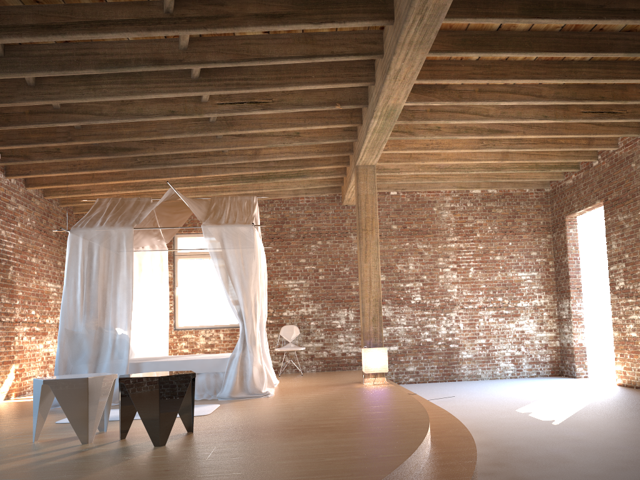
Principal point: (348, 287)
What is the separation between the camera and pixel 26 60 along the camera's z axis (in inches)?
196

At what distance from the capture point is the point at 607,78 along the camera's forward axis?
6.10 metres

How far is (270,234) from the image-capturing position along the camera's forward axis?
10396 mm

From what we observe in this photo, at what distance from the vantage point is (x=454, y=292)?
10.6 m

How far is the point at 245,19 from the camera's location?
4.58 meters

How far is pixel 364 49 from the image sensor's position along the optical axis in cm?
526

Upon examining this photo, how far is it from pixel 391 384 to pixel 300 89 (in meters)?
3.92

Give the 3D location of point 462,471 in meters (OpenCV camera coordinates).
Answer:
(0.73, 1.16, 3.47)

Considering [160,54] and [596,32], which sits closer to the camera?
[160,54]

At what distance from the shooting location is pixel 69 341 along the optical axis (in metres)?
6.48

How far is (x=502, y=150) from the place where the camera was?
8.44 metres

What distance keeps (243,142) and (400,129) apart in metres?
2.18

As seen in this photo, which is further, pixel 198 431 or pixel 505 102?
pixel 505 102

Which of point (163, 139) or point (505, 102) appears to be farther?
point (163, 139)

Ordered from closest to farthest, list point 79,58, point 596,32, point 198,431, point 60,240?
point 198,431 → point 79,58 → point 596,32 → point 60,240

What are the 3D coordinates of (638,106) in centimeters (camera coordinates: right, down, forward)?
(389, -243, 738)

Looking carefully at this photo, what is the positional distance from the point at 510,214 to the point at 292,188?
4.31 m

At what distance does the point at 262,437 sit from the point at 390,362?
6528 millimetres

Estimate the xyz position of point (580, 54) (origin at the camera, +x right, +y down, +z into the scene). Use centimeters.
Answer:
(231, -232, 549)

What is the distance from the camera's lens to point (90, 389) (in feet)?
13.5

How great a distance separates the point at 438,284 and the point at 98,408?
743 cm

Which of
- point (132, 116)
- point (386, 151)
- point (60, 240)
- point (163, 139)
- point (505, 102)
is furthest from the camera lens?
point (60, 240)

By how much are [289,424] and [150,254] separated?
16.3 ft
